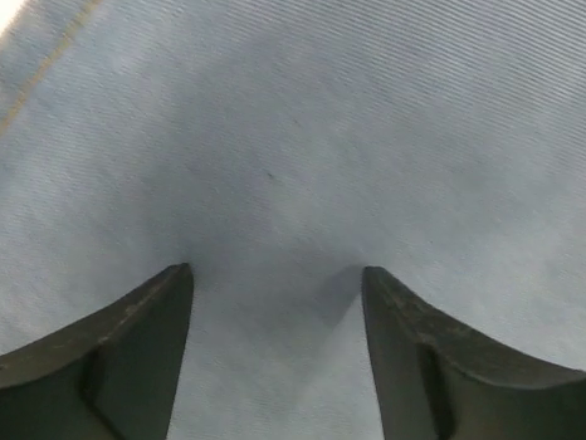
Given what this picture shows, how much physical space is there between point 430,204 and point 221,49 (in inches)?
3.07

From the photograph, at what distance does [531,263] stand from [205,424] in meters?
0.126

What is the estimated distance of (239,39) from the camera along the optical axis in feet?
0.444

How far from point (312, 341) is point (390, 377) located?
0.064 m

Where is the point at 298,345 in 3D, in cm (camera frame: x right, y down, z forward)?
(0.2, 4.3, 16.8)

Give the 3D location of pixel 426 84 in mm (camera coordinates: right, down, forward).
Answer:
(39, -39, 142)

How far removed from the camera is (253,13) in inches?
5.25

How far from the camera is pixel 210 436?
17.8 centimetres

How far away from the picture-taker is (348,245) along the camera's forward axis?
157mm

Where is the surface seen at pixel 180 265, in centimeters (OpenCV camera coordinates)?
(-3.3, 1.3, 14.4)

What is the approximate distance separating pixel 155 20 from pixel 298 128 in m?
0.049

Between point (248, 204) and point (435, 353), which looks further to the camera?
point (248, 204)

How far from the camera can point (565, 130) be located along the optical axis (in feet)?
0.489

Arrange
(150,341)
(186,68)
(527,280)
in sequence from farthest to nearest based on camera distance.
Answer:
(527,280) → (186,68) → (150,341)

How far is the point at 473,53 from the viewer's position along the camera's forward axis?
0.140 meters

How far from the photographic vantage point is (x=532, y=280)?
0.542 ft

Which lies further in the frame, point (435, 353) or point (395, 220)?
point (395, 220)

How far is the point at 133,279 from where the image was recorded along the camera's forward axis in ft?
0.513

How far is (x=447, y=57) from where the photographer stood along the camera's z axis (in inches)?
5.52

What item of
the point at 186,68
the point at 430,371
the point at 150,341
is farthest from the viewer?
the point at 186,68

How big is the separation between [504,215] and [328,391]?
8.5 cm

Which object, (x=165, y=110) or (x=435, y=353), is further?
(x=165, y=110)

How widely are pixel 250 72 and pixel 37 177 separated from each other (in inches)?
2.75
